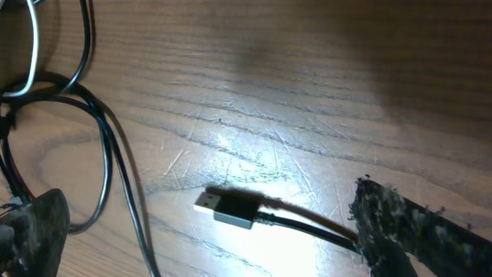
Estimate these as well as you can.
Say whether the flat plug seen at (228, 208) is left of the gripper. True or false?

false

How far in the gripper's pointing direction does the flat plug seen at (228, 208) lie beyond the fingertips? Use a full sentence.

In the gripper's forward direction, the gap from the tips to the flat plug seen at (228, 208) measures 0.055 meters.

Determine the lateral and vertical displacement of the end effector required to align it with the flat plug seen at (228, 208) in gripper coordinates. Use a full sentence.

Aligning the claw with the flat plug seen at (228, 208) in the gripper's own frame takes 0.014 meters right and 0.046 meters down.

